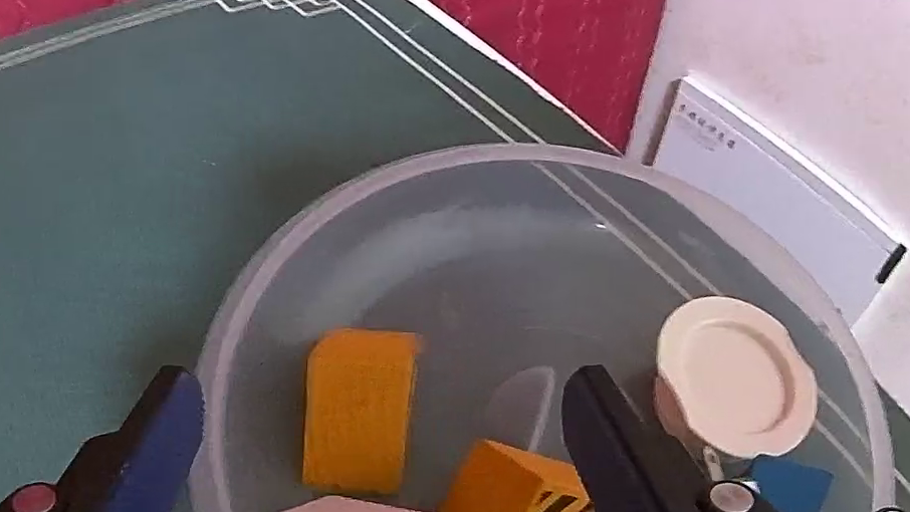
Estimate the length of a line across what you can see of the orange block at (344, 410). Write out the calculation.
Physical size ≈ 3.1 cm
Opposite edges: (303, 407), (410, 416)
Size in pixels = √((410 − 303)² + (416 − 407)²) = 107 px
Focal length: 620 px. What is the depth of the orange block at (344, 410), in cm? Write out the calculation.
Distance = focal length × physical size / size in pixels = 620 × 3.1 / 107 = 18.0 cm
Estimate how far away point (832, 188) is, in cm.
64.7
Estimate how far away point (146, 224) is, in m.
0.252
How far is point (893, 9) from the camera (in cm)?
51.1
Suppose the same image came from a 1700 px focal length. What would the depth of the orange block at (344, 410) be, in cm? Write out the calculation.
Distance = focal length × physical size / size in pixels = 1700 × 3.1 / 107 = 49.3 cm
